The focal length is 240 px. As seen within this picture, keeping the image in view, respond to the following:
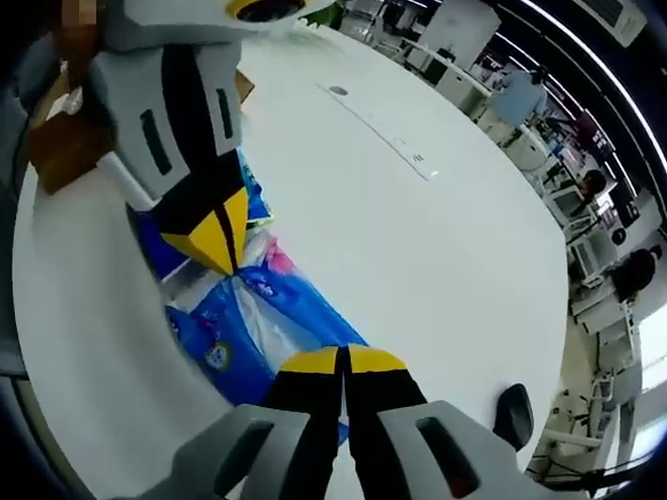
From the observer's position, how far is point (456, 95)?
2.192m

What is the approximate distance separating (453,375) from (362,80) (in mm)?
615

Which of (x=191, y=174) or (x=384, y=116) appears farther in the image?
(x=384, y=116)

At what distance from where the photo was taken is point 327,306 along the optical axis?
0.486ft

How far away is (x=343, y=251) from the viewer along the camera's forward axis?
226mm

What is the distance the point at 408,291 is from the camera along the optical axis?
229mm

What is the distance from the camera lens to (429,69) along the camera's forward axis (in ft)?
10.204

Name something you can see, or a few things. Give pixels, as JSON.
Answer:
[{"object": "cardboard shoe box", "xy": [67, 142]}]

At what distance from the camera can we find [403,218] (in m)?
0.277

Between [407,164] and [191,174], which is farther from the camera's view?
[407,164]

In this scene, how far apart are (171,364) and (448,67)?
335.2 centimetres

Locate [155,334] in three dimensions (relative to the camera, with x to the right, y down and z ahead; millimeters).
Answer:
(-132, 64, 135)

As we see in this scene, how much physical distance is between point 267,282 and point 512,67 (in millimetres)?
6561

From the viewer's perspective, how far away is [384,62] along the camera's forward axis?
2.282 ft

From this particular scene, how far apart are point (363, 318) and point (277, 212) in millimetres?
124

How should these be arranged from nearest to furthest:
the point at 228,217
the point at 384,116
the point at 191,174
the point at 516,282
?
the point at 191,174 < the point at 228,217 < the point at 516,282 < the point at 384,116

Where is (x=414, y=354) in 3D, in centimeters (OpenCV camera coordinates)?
(7.2, 9.6, 19.7)

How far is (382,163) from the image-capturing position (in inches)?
12.50
